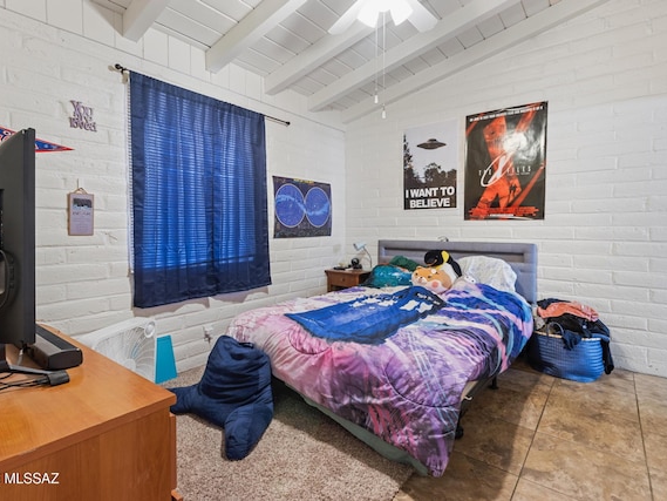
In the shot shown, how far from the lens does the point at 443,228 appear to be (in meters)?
3.72

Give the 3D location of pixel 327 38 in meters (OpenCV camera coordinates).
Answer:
(-0.05, -1.71, 2.90)

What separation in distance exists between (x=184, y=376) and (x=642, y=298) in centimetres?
362

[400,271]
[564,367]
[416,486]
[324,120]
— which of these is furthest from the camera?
[324,120]

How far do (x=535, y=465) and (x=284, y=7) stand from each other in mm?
2987

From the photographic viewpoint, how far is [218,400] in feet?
6.81

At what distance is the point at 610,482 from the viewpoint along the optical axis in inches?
64.0

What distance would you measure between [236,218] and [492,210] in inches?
93.9

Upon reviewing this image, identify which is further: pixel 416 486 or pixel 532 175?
pixel 532 175

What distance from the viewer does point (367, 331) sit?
202cm

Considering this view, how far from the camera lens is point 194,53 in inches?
111

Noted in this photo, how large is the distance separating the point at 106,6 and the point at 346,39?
1658 millimetres

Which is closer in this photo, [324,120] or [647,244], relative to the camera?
[647,244]

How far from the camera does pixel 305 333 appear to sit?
2019 millimetres

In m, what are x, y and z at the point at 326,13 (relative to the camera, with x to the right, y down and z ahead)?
(-0.05, -1.73, 2.62)

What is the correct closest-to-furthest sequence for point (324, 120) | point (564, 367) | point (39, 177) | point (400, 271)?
point (39, 177) < point (564, 367) < point (400, 271) < point (324, 120)

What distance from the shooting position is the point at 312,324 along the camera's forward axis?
211 centimetres

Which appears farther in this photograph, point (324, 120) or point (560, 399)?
point (324, 120)

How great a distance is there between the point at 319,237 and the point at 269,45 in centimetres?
196

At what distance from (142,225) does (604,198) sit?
358cm

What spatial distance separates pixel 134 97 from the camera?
2.47m

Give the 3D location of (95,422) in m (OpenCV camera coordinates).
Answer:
(-0.51, 0.37, 0.77)

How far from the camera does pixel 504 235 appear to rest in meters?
3.38
